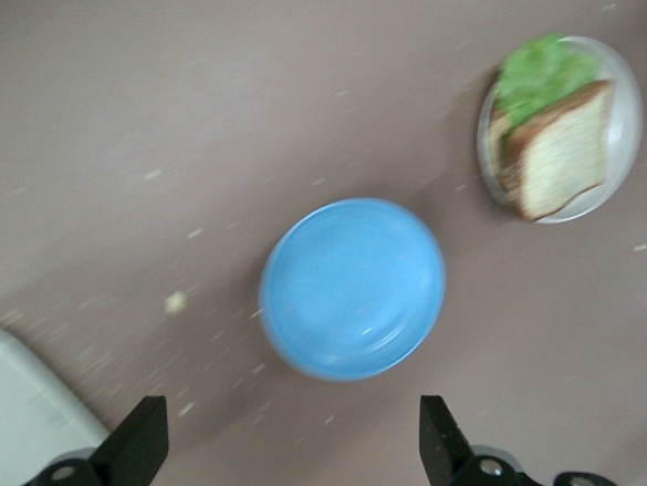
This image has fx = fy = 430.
Calculate the distance from the sandwich at (556, 143) to the beige plate at (627, 105).
a: 14 cm b: 8 cm c: 26 cm
a
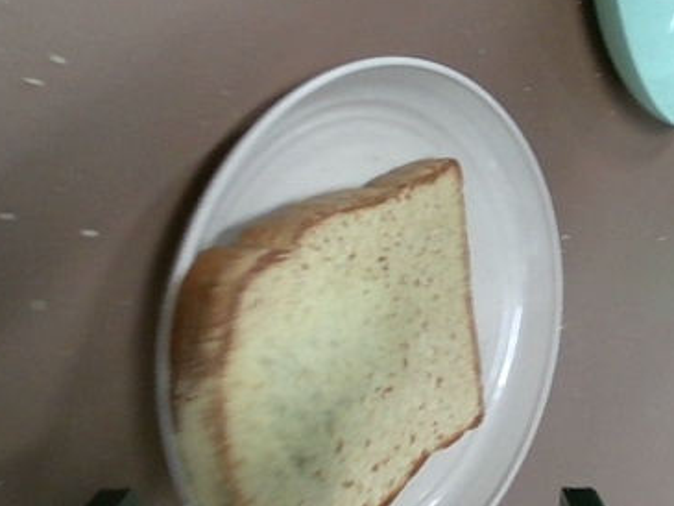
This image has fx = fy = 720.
Calculate the distance from the spot at pixel (301, 447) to the bread at (333, 355).
a: 2 cm b: 3 cm c: 1 cm
b
